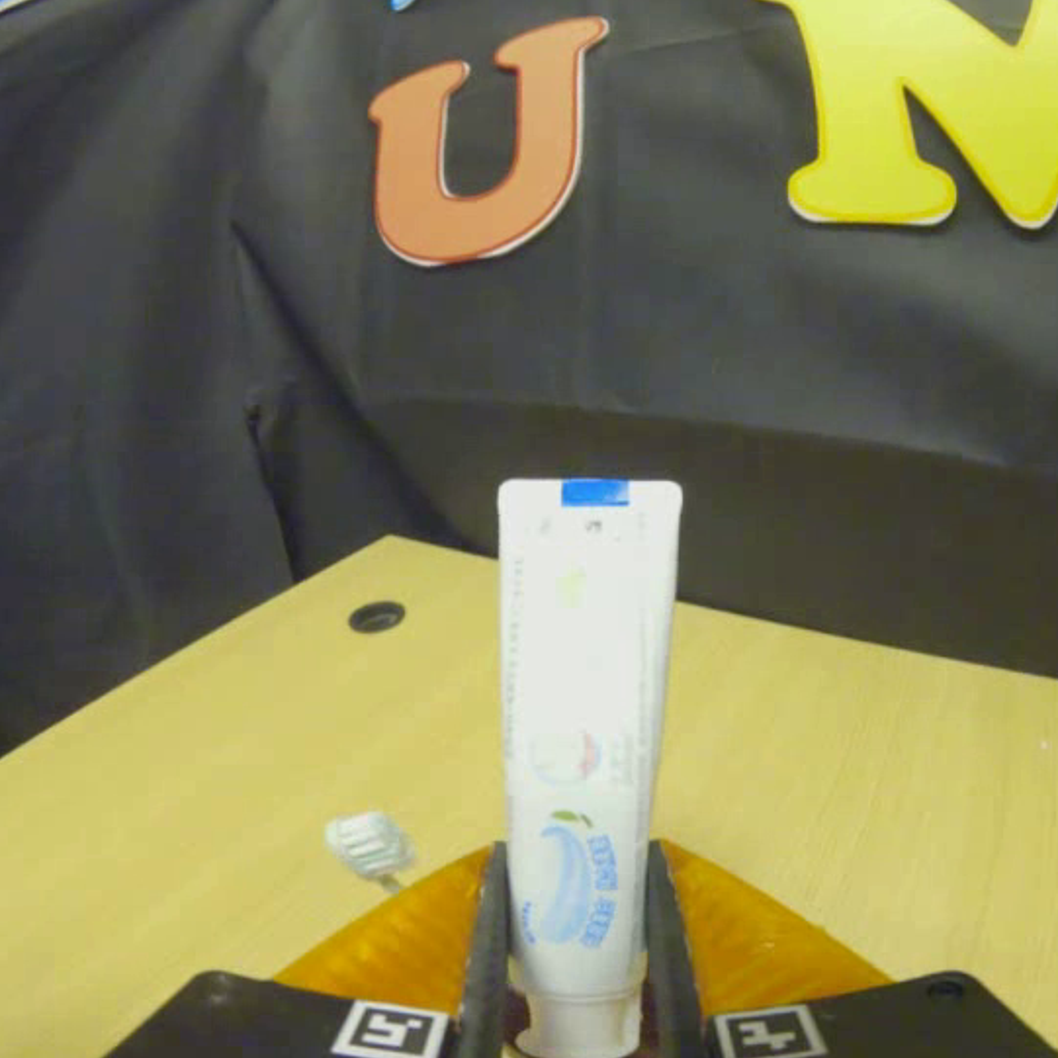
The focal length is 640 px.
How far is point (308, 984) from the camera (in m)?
0.074
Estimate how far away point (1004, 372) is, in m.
0.320
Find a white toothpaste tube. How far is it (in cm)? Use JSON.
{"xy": [591, 529], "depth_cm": 10.8}
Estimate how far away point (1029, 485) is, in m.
0.344
